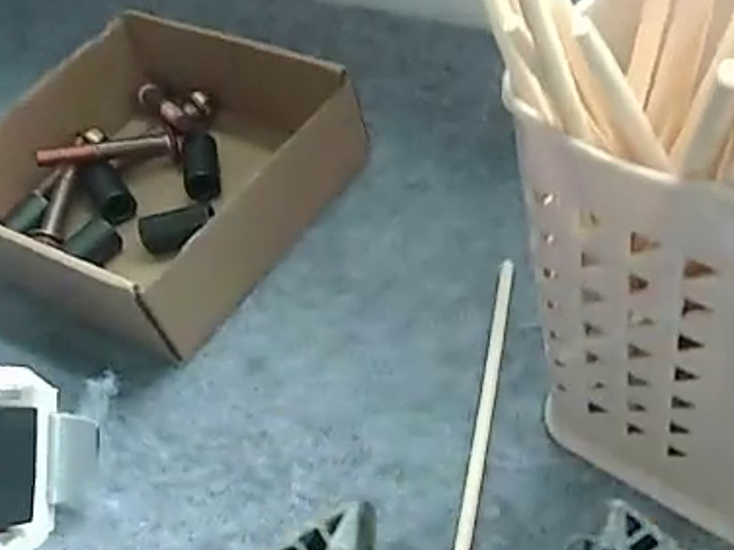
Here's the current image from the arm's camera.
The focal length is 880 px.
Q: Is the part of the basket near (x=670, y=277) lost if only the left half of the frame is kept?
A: yes
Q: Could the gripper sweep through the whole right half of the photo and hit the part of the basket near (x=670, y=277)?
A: yes
